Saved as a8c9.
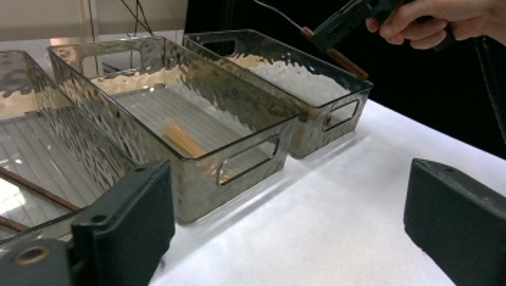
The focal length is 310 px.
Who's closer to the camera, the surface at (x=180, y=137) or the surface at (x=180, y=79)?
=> the surface at (x=180, y=137)
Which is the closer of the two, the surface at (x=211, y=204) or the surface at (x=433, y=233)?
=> the surface at (x=433, y=233)
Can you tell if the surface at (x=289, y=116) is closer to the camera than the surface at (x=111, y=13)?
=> yes
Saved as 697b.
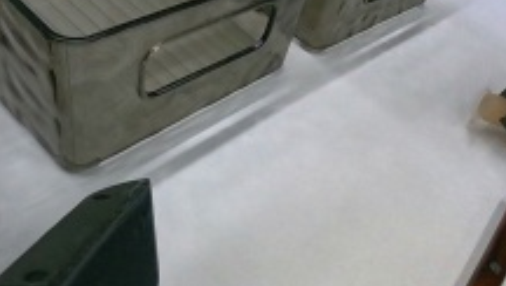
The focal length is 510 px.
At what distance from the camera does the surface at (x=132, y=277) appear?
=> about 8.8 cm
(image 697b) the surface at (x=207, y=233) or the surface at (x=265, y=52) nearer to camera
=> the surface at (x=207, y=233)
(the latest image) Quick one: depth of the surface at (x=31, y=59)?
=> about 20.3 cm
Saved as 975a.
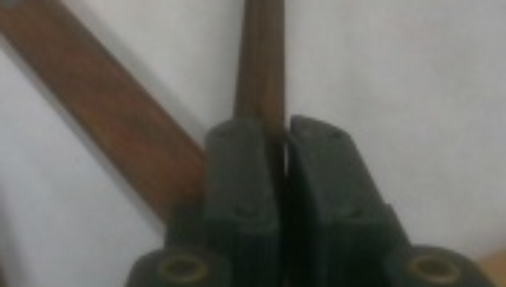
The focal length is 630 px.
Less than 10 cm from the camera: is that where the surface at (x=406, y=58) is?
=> no
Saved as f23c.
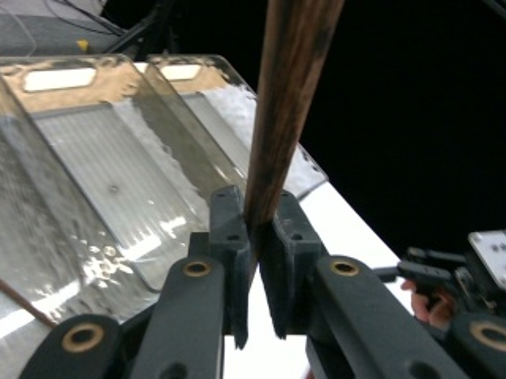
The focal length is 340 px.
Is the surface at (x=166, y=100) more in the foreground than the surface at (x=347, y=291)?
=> no
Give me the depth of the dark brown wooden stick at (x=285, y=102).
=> about 5.8 cm
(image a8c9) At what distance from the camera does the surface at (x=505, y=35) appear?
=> about 31.1 cm
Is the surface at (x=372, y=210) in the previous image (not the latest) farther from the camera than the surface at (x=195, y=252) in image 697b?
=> no
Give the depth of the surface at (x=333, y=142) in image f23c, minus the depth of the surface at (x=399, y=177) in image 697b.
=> 97.4 cm
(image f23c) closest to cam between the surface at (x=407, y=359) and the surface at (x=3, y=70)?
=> the surface at (x=407, y=359)
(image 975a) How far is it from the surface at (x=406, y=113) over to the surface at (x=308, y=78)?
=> about 2.3 cm
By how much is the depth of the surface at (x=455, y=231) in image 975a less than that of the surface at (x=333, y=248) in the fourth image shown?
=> 39.5 cm
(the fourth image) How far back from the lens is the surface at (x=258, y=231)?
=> about 9.2 cm
